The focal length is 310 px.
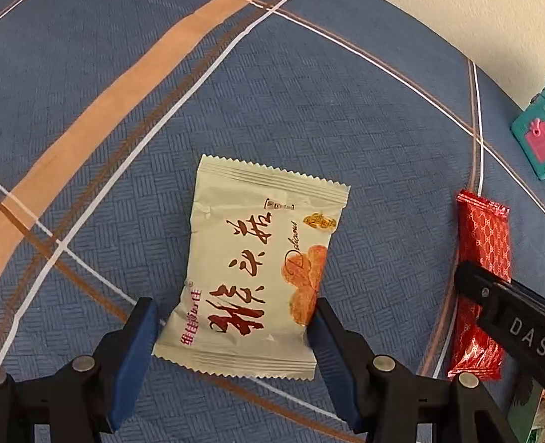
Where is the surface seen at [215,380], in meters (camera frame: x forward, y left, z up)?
(0.115, 0.022, -0.066)

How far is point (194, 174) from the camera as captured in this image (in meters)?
0.143

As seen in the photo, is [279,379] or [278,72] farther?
[278,72]

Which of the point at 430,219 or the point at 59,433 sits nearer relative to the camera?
the point at 59,433

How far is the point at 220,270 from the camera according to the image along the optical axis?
10.5cm

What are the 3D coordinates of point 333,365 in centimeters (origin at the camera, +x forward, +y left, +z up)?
(8.4, -1.9, -4.2)

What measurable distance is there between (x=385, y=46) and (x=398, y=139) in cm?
10.7

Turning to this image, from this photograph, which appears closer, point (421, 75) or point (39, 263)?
point (39, 263)

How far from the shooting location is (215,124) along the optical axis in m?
0.155

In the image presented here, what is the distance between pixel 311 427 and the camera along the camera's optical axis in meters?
0.117

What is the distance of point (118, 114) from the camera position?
14.4 centimetres

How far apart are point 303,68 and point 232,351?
0.172 metres

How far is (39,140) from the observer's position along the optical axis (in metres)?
0.128

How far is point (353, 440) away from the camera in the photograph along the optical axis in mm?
119

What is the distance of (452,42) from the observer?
27.4 cm

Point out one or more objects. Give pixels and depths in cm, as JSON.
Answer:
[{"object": "cream snack packet", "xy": [257, 267], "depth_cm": 10.8}, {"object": "blue plaid tablecloth", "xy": [81, 107], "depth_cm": 14.0}]

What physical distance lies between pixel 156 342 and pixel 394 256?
12.4cm

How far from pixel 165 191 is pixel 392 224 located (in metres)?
0.120
